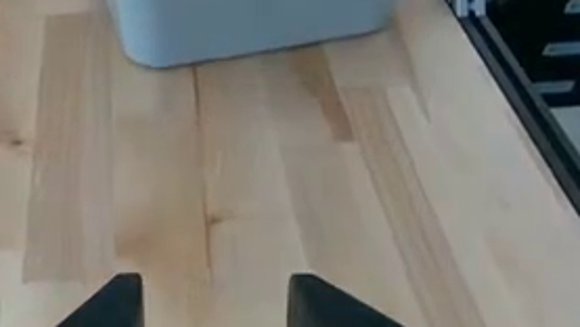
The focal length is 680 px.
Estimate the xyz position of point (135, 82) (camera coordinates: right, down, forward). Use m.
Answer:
(-0.094, -0.049, 0.403)

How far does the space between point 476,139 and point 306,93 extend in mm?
97

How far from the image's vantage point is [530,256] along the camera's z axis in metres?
0.347

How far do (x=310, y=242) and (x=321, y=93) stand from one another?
0.370ft

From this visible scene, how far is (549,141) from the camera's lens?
16.04 inches

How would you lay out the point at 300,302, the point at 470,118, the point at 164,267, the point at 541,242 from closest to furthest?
the point at 300,302 → the point at 164,267 → the point at 541,242 → the point at 470,118

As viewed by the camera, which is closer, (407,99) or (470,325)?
(470,325)

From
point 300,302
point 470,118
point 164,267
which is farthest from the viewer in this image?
point 470,118

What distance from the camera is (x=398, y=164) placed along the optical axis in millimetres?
380

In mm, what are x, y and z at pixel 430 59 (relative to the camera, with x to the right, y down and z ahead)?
(84, -64, 450)

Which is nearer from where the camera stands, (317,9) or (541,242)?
(541,242)

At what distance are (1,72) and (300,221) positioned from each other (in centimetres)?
20.7

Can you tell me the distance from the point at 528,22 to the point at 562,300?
1.203 feet

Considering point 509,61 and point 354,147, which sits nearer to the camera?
point 354,147

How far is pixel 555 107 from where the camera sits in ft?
2.352

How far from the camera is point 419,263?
336 millimetres

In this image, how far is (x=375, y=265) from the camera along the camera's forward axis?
0.331m

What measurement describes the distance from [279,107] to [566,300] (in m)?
0.174

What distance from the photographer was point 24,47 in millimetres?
414

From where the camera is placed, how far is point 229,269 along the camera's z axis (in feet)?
1.039

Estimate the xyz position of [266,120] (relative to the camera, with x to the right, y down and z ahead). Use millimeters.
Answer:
(-15, -24, 392)

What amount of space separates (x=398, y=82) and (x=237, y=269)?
0.174 metres

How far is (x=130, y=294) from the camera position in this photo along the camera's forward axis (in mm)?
93
